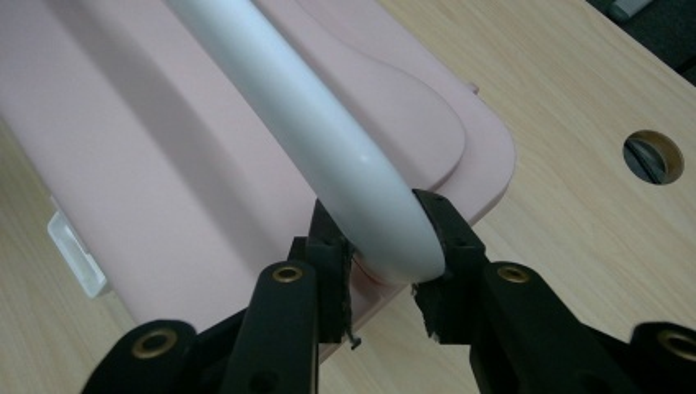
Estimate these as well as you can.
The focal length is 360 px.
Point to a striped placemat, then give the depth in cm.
Not in view.
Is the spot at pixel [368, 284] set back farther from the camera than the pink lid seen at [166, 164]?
No.
